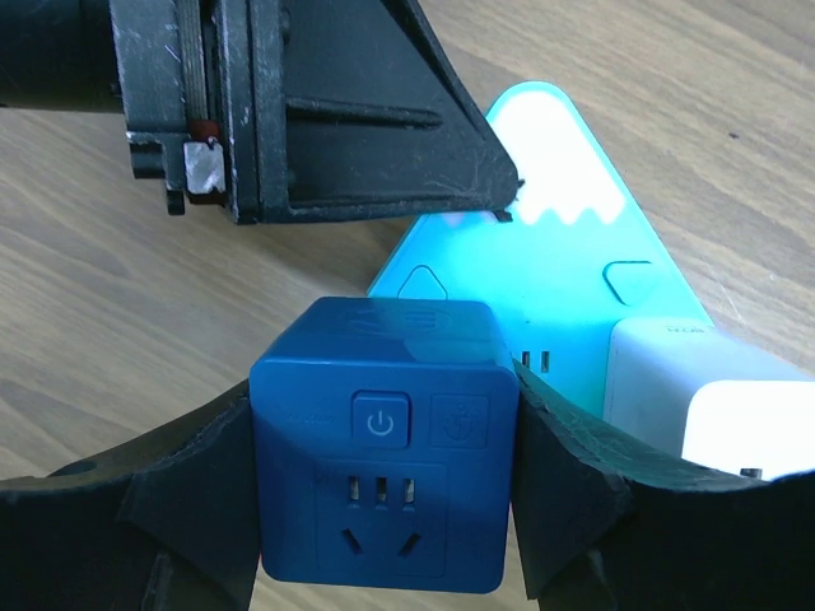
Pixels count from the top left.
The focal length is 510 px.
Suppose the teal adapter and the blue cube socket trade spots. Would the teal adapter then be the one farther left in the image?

Yes.

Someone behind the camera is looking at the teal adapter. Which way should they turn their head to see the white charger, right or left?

Right.

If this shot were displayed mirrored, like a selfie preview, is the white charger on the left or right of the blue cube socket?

Left.

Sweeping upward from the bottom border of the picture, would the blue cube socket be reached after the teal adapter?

No.

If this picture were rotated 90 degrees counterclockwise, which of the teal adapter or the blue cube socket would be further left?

The teal adapter.

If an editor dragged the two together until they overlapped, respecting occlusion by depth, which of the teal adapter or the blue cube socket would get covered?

The teal adapter.

